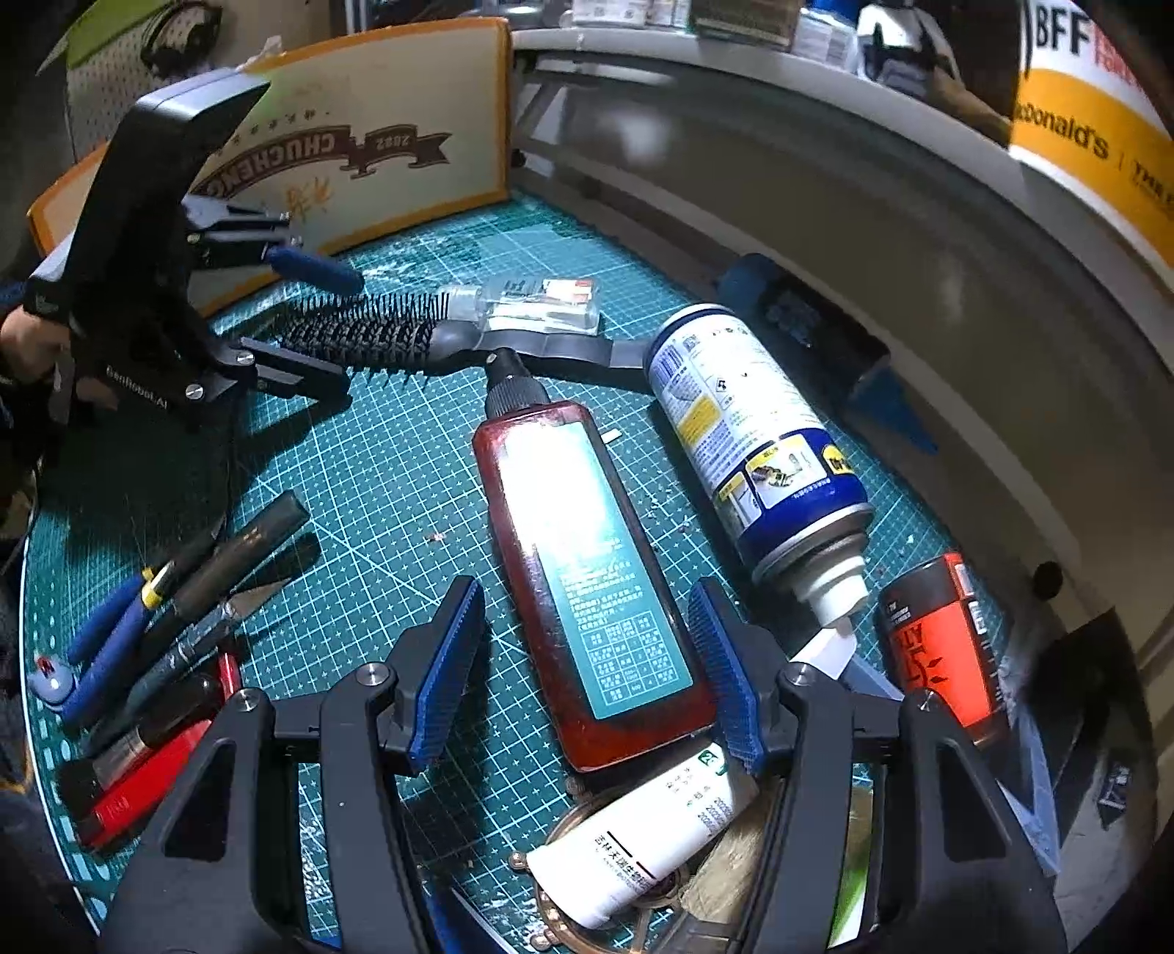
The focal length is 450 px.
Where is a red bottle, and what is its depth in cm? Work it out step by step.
Location: (588, 580)
Edges: (511, 594), (646, 539)
Span in pixels = √((646 - 511)² + (594 - 539)²) = 146 px
True span ≈ 3.3 cm
Distance from the camera = focal length × true span / span in pixels = 450 × 3.3 / 146 = 10.2 cm
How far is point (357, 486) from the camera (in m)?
0.152
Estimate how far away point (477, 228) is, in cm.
27.8
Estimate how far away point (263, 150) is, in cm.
16.8
